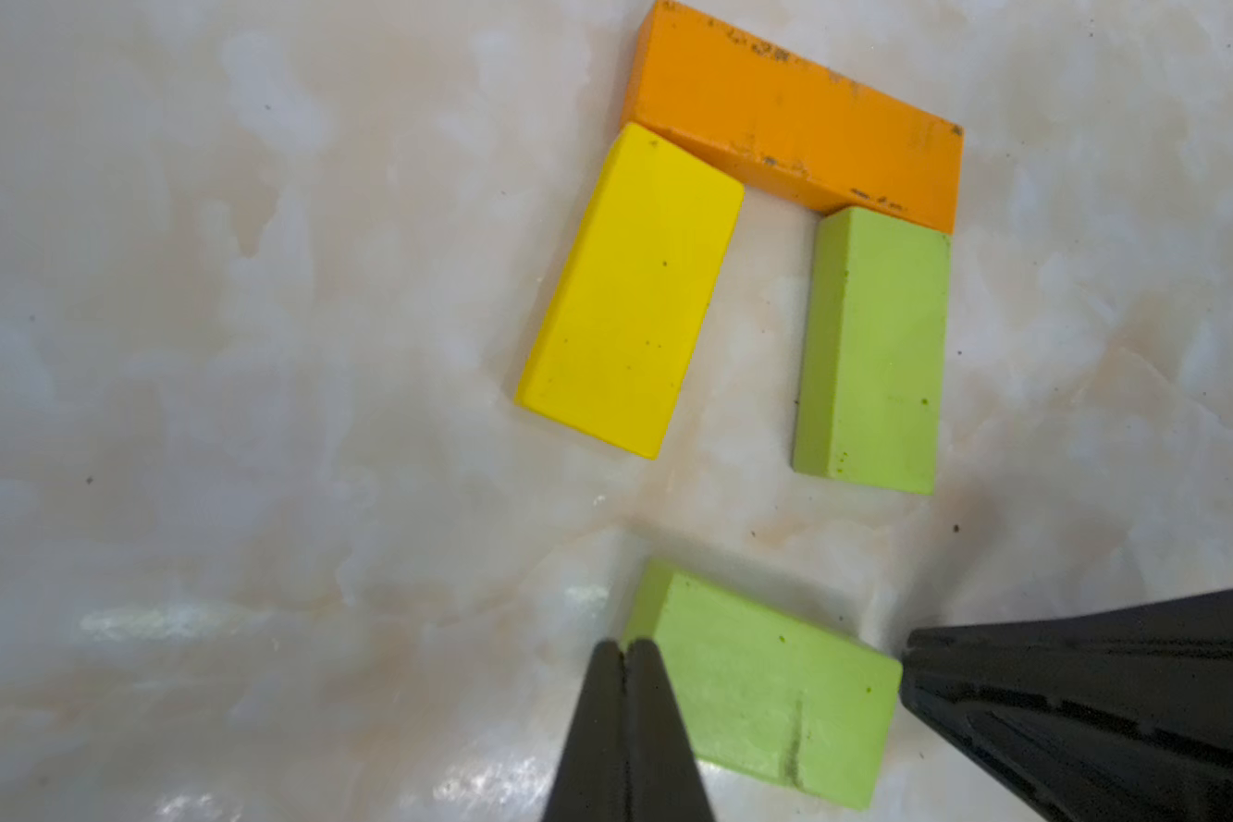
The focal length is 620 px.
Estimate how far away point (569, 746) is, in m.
0.073
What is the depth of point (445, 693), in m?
0.122
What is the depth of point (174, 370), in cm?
11.4
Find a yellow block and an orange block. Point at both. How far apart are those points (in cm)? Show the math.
Yellow block: at (633, 295), depth ≈ 12.6 cm
Orange block: at (796, 112), depth ≈ 14.4 cm
Difference across the image ≈ 5.6 cm
Depth difference = 14.4 - 12.6 = 1.8 cm
Straight-line distance = √(difference across the image² + depth difference²) = √(5.6² + 1.8²) = 5.9 cm
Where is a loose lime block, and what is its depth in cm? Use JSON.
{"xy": [767, 688], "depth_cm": 12.7}
